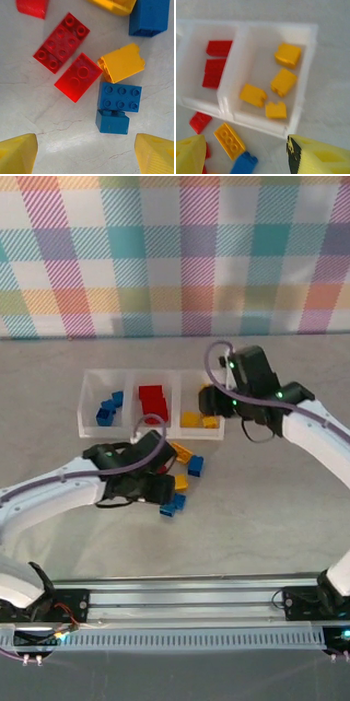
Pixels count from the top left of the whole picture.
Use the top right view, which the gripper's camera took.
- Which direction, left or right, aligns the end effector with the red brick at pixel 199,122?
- I'm going with left.
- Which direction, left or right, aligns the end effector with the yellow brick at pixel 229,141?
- I'm going with left.
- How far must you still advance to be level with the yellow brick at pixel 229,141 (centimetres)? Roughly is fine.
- That'd be 13cm.
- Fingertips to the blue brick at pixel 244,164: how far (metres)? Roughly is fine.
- It measures 0.18m.
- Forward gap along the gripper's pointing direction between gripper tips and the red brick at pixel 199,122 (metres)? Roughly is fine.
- Estimated 0.17m.
